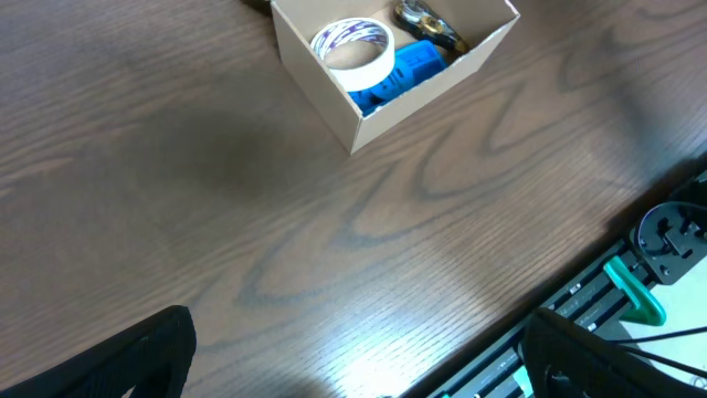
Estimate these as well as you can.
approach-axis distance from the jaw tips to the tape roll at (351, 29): 379 millimeters
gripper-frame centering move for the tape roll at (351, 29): left: 7 millimeters, up: 67 millimeters
